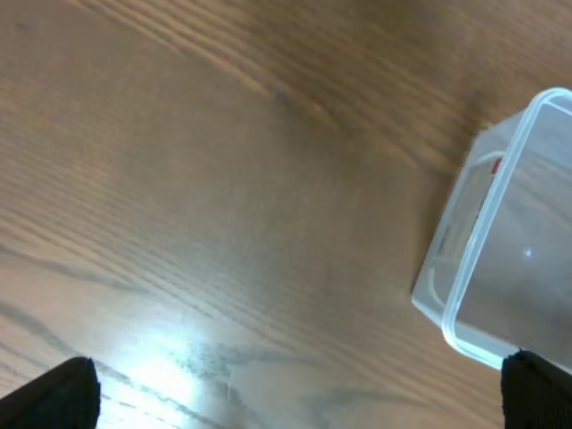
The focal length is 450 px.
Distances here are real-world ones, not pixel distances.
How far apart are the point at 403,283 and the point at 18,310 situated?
11.78 inches

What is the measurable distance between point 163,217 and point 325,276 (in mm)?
136

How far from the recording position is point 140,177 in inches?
13.81

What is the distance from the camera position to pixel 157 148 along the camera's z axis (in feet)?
1.155

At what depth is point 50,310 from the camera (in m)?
0.346

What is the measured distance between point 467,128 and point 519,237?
0.347 feet

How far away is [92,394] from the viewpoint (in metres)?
0.093

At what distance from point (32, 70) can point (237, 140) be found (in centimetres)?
16.1

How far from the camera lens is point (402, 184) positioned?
14.42 inches

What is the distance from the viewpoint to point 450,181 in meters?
0.369

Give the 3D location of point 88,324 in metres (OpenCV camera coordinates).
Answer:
(-0.149, 0.084, 0.348)

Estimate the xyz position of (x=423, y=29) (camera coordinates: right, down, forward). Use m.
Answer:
(0.116, -0.156, 0.368)

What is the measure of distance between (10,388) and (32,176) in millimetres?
160

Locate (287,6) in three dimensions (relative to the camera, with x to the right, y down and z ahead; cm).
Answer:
(0.2, -16.8, 36.0)

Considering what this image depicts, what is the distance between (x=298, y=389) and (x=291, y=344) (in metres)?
0.037

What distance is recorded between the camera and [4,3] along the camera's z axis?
1.130ft

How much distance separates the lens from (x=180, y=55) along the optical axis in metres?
0.354

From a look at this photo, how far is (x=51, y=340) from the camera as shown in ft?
1.134

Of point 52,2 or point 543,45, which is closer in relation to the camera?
point 52,2
